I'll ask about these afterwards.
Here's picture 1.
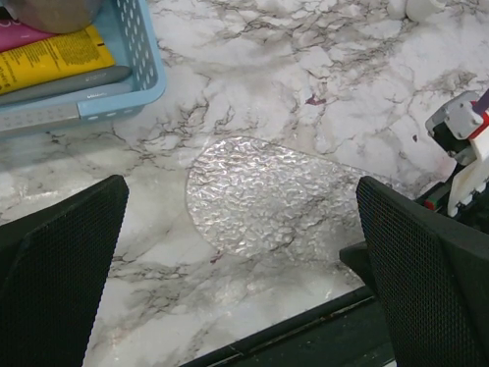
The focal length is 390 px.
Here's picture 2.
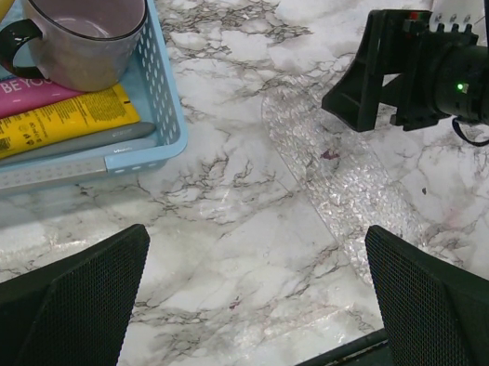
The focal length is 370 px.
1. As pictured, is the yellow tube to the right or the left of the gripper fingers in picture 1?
left
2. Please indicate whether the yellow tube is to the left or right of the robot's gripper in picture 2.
left
